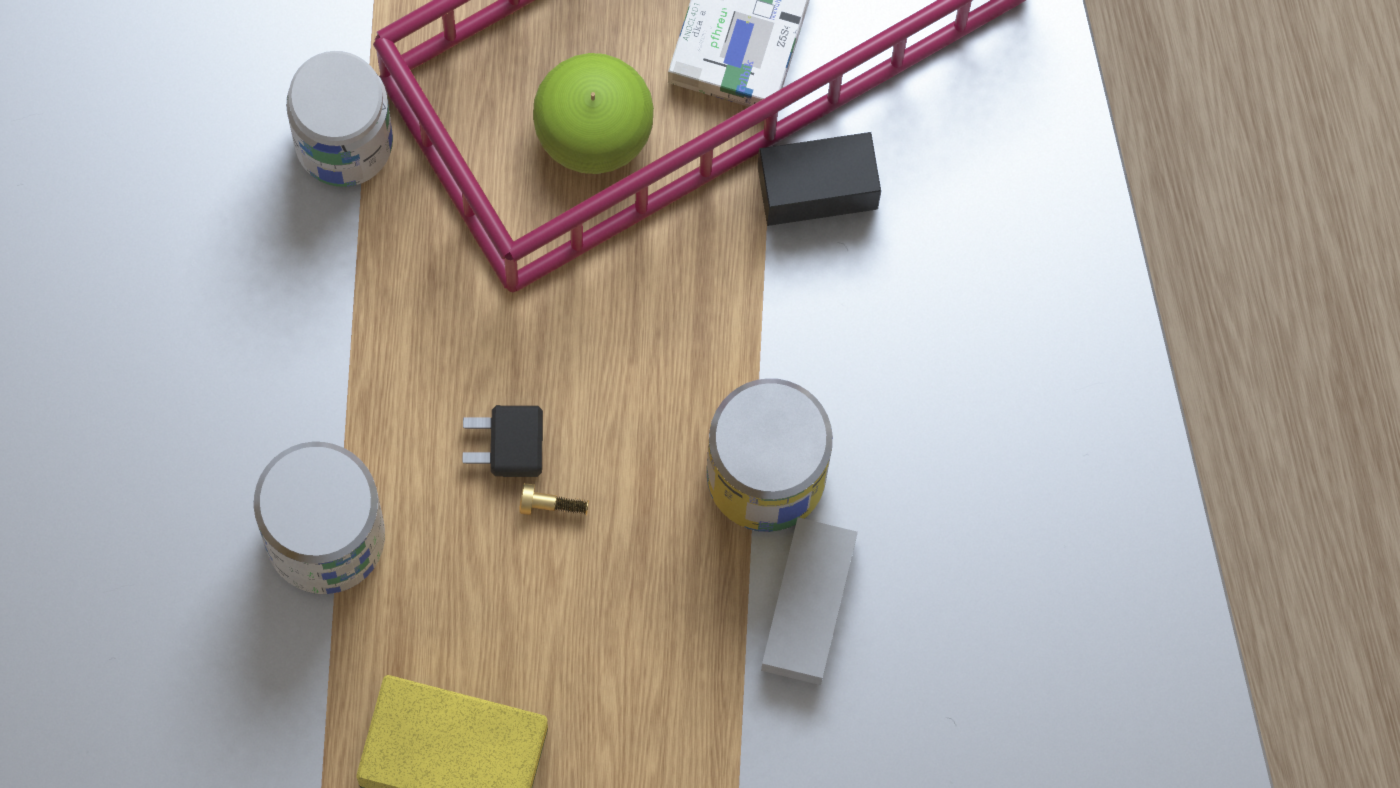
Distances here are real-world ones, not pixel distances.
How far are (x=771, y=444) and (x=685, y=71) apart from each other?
27.2cm

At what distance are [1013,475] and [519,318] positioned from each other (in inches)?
12.64

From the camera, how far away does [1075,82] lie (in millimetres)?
3389

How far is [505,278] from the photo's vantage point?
3343 mm

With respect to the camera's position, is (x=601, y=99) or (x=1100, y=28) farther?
(x=1100, y=28)

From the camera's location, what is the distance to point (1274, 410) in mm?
4311

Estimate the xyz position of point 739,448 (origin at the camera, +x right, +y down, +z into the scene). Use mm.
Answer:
(24, 33, 3223)

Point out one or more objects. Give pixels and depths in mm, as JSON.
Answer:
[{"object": "jar", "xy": [339, 118], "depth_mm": 3266}, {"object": "bolt", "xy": [548, 502], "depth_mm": 3312}]

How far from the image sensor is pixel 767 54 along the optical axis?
3.362 m

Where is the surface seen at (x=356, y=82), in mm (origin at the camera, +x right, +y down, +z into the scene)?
(-208, -189, 3271)

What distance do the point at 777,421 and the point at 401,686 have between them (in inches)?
11.05

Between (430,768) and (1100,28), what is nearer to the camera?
(430,768)

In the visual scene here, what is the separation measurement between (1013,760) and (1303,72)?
1216mm

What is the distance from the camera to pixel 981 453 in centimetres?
333.7

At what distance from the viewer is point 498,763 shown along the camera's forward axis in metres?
3.257

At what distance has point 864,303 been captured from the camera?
11.013 ft

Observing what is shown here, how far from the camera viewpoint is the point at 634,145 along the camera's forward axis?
332.6 centimetres
